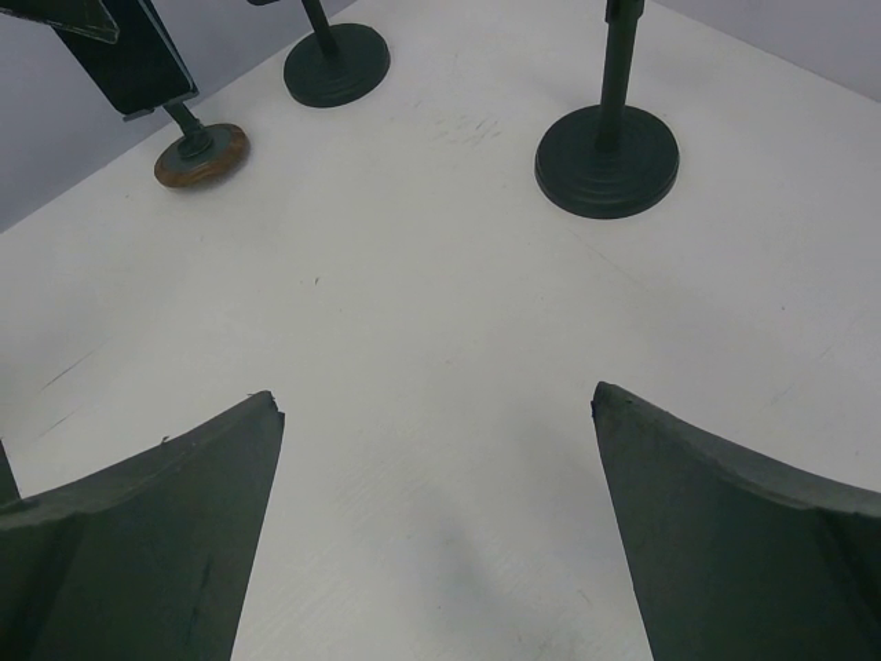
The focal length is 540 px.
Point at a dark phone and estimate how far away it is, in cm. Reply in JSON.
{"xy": [139, 72], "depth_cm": 43.0}
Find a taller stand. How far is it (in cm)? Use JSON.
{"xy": [607, 161], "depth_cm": 42.0}
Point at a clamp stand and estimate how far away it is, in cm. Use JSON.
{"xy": [209, 152], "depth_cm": 50.8}
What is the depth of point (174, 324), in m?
0.44
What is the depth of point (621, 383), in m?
0.36
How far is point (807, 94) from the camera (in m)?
0.44
